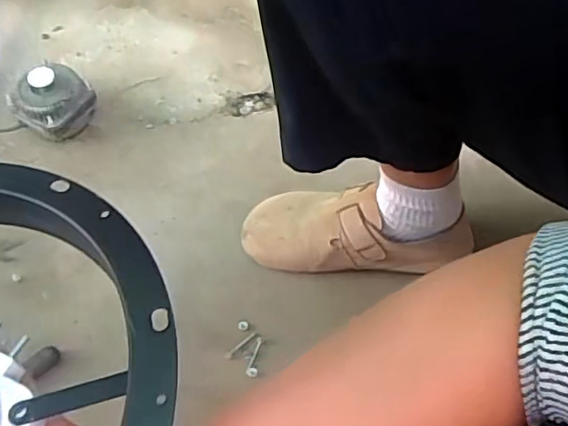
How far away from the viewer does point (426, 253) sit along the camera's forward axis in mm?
613

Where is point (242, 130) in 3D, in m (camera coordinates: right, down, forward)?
(-0.052, -0.105, 0.733)

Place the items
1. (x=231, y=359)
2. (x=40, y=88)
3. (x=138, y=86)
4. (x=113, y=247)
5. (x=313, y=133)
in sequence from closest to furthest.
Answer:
1. (x=113, y=247)
2. (x=313, y=133)
3. (x=231, y=359)
4. (x=40, y=88)
5. (x=138, y=86)

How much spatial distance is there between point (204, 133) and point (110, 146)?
0.116 metres

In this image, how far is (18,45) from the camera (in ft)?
2.603

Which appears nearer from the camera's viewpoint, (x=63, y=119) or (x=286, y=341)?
(x=286, y=341)

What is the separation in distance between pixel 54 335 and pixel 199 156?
0.263 metres

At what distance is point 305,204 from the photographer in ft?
2.082

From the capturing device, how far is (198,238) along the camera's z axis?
66.1 centimetres

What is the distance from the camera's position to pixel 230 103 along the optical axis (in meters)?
0.773

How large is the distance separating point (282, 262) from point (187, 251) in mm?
113

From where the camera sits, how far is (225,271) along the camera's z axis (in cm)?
63.7

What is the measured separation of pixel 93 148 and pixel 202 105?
15.4 cm

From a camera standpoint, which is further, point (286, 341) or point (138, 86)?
point (138, 86)

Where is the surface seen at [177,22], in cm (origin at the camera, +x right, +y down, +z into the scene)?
(-15.3, -27.3, 82.3)

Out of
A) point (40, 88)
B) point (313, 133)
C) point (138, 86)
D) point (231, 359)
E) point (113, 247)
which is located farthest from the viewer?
point (138, 86)

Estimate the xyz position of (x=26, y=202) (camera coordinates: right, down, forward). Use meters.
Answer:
(-0.120, -0.005, 0.268)

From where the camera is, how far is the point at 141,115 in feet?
2.454

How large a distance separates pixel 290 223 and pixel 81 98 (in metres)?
0.306

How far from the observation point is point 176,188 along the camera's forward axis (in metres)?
0.690

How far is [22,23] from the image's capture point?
813 millimetres

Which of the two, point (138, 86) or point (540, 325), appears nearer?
point (540, 325)

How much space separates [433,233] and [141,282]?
41.6cm
